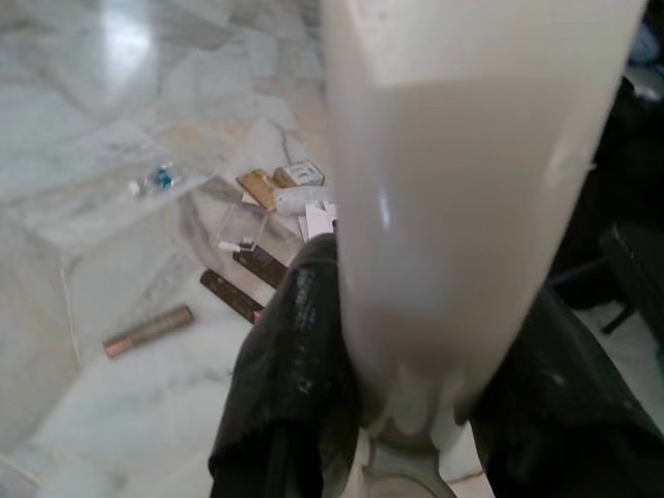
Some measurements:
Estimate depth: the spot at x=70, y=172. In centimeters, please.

Looks like 97.8 cm.

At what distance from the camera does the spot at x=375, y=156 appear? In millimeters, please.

The depth is 64 mm.

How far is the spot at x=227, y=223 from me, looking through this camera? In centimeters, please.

It's about 103.3 cm away.

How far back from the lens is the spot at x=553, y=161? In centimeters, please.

Its depth is about 6.2 cm.

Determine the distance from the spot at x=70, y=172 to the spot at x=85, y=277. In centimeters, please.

That's roughly 29.7 cm.

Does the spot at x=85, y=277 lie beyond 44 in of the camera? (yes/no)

No

